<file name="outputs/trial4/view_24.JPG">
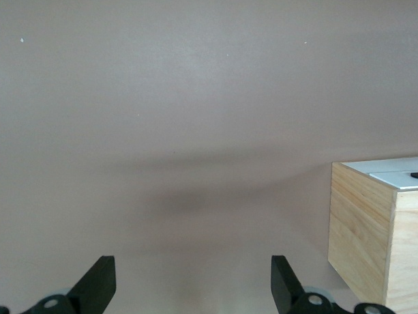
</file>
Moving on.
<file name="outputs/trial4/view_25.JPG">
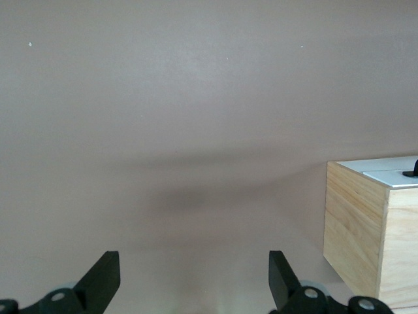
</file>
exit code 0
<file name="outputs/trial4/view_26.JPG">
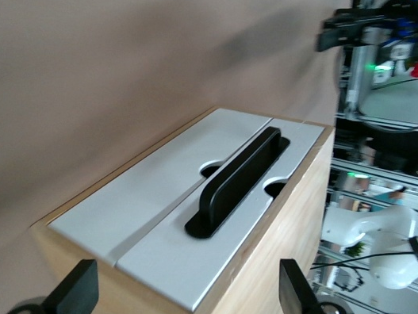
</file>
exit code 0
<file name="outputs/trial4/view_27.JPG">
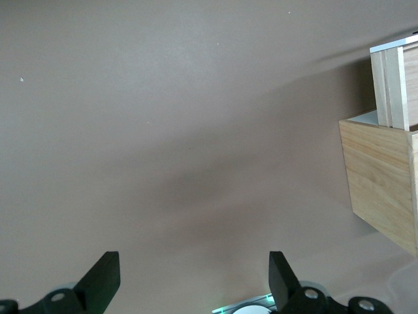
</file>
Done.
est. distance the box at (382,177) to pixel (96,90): 62.1 cm
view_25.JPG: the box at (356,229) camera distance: 50.7 cm
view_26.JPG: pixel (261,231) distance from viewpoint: 28.2 cm
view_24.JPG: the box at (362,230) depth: 50.2 cm
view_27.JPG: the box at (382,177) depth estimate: 51.3 cm
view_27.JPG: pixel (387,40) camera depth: 56.2 cm
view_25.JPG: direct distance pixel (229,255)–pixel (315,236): 22.8 cm
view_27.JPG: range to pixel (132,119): 55.6 cm
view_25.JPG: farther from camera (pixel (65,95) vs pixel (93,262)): pixel (93,262)
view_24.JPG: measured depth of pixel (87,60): 53.5 cm
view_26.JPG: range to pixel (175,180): 36.7 cm
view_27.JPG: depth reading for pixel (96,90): 53.3 cm
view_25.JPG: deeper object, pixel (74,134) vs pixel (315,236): pixel (315,236)
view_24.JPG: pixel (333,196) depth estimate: 61.0 cm
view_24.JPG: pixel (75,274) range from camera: 63.9 cm
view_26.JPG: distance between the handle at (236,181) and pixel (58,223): 19.3 cm
